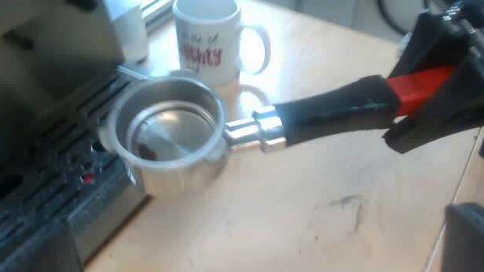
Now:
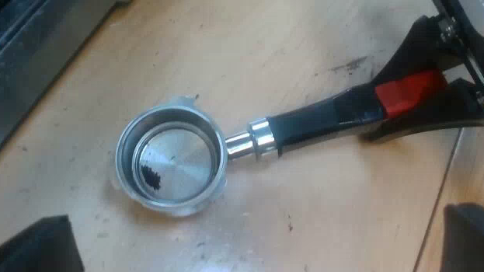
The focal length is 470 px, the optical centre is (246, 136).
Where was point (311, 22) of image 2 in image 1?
[314, 173]
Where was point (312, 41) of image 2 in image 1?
[314, 185]
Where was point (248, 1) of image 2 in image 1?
[268, 160]
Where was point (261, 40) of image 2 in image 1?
[276, 185]
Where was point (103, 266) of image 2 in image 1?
out of view
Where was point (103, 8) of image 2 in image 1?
hidden
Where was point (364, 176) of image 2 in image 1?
out of view
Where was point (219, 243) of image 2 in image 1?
out of view
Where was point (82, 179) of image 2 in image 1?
out of view
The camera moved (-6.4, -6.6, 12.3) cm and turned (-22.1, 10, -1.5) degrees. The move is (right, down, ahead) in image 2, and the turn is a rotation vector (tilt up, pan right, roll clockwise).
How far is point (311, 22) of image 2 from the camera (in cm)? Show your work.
Same point in image 1: (314, 173)
Lens distortion: small
Without the rotation = (314, 173) rotated by (22.1, -10, 1.5) degrees = (233, -12)
Shift in x = 233 - 311 = -78 px
Pixels from centre = 233 - 246 = -13 px
Depth = (focal length * move right - pixels from centre * move ahead) / shift = (470 * (-6.4) - (-13) * 12.3) / (-78) = (-3008 - (-159.9)) / (-78) = -2848.1 / (-78) = 36.5 cm
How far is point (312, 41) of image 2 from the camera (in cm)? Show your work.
Same point in image 1: (314, 185)
Lens distortion: small
Without the rotation = (314, 185) rotated by (22.1, -10, 1.5) degrees = (233, 1)
Shift in x = 233 - 312 = -79 px
Pixels from centre = 233 - 246 = -13 px
Depth = (focal length * move right - pixels from centre * move ahead) / shift = (470 * (-6.4) - (-13) * 12.3) / (-79) = (-3008 - (-159.9)) / (-79) = -2848.1 / (-79) = 36.1 cm
